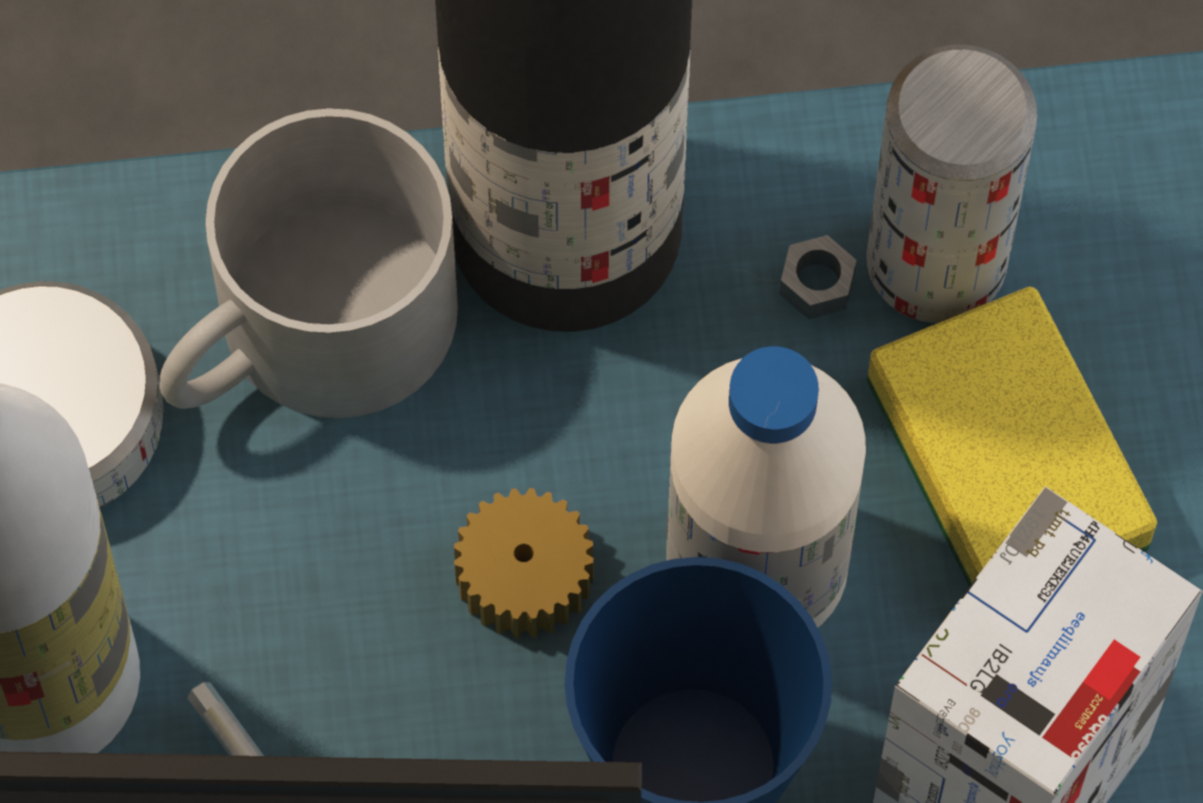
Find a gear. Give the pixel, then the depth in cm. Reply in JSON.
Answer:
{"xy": [523, 562], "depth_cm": 168.0}

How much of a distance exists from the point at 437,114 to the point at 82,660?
38.32 inches

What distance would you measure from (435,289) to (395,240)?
8.3 cm

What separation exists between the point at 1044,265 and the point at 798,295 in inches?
3.80

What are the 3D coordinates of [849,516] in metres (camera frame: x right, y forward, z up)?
(0.086, 1.611, -0.040)

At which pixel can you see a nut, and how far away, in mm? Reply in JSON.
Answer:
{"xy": [821, 256], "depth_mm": 1741}

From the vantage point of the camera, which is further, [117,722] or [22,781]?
[117,722]

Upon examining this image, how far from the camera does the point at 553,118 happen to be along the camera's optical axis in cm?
156.9

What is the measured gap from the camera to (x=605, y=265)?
1.688 m

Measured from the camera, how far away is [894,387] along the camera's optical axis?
170.1 centimetres

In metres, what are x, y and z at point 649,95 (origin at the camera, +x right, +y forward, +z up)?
(0.017, 1.579, 0.104)

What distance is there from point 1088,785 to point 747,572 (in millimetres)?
138

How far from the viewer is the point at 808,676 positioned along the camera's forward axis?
1.605m

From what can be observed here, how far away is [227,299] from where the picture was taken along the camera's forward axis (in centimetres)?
167.2

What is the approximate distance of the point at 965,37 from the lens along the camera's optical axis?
2547 mm

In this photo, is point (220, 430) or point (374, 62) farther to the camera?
point (374, 62)

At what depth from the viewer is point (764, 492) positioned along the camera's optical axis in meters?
1.572

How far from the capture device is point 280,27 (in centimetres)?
254.8

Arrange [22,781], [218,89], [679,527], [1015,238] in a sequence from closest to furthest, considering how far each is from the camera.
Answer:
[22,781] < [679,527] < [1015,238] < [218,89]
